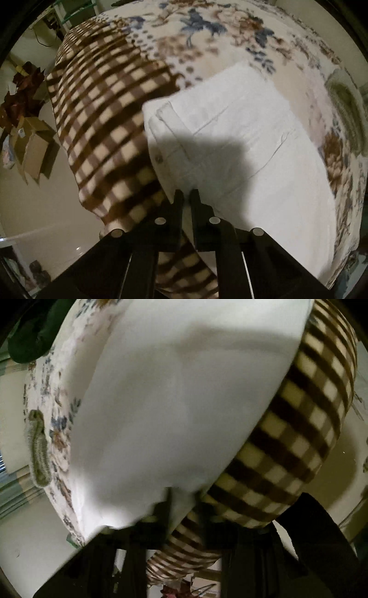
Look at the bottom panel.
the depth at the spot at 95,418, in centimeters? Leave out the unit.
13.6

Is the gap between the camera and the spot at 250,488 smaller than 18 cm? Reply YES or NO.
YES

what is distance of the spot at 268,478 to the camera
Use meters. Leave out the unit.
0.088

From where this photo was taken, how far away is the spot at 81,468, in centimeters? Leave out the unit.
18.2

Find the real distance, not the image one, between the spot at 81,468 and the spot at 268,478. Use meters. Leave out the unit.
0.242

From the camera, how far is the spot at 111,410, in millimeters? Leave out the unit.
123

